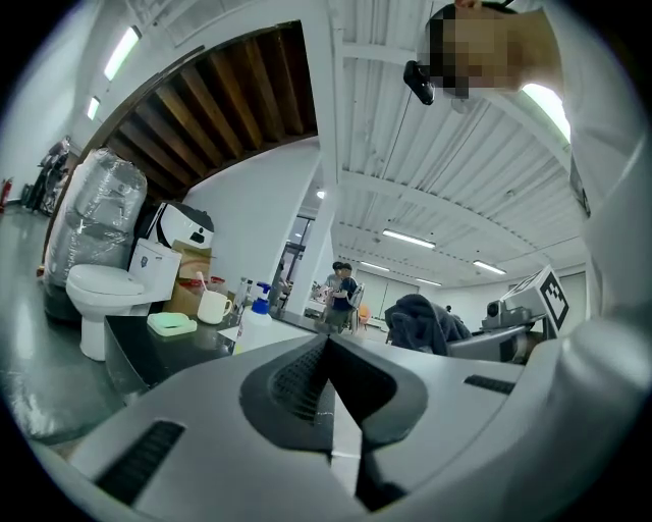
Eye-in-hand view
Input: What's the z-distance of the point at [223, 178] from the camera? Measure in centimeters. Digits only.
Output: 164
Input: The point at [409, 308] and the point at [379, 325]: which is further from the camera?
Output: point at [379, 325]
Input: Need depth of the point at [462, 226] from the camera. Measure in centimeters. Digits only.
Output: 241
Input: Checking: how far is the point at [409, 308] from the point at [462, 226]? Measure in centimeters. Digits only.
Output: 350
Input: So how far is the point at [422, 228] from the point at [381, 259]? Measure in centimeters. Digits only.
Output: 195
Input: camera to the point at [422, 228] distance pls
Measure in centimeters. Digits only.
Output: 304
